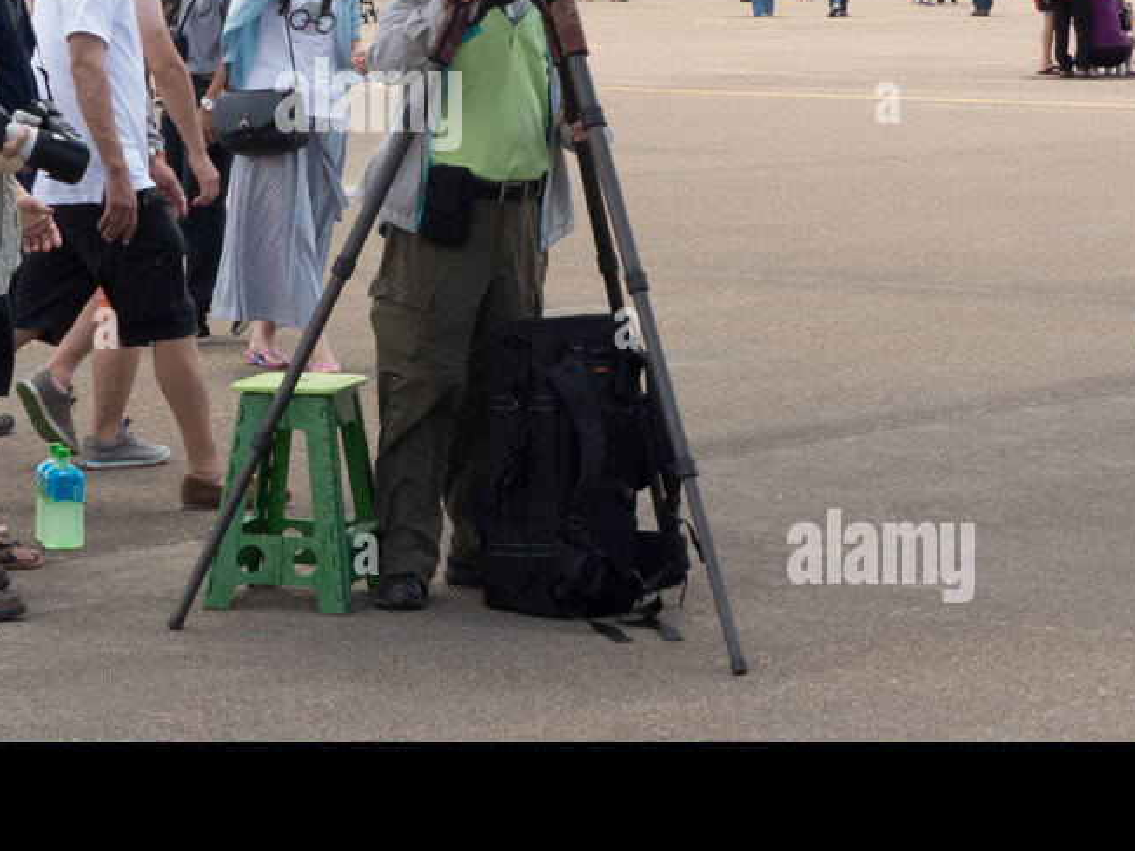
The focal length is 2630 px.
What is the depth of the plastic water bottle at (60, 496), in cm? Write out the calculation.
Endpoints: (59, 443), (59, 550)
Actual size ≈ 28.0 cm
Size in pixels = 550 − 443 = 107 px
Distance = focal length × actual size ÷ size in pixels = 2630 × 28.0 ÷ 107 = 688.2 cm
